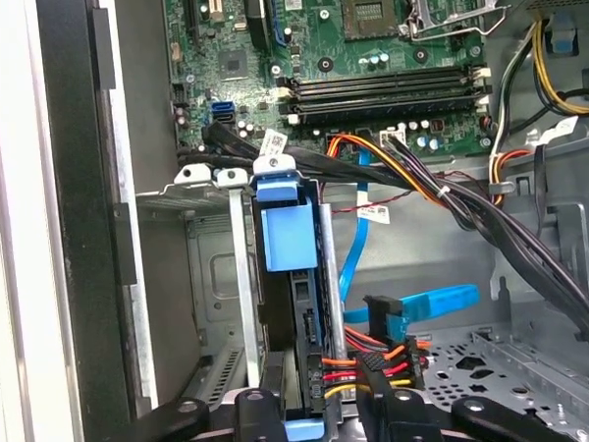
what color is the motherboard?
green
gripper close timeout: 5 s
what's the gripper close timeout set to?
The gripper close timeout is 5 s.
Please compute the straight-line distance between pixel (31, 207) and the black plug near (382, 314). In cm, please.
around 29.6 cm
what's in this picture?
The inside of an open desktop computer case, with a green circuit board, bundled cables and a gripper at the bottom edge.
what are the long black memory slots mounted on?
the green circuit board
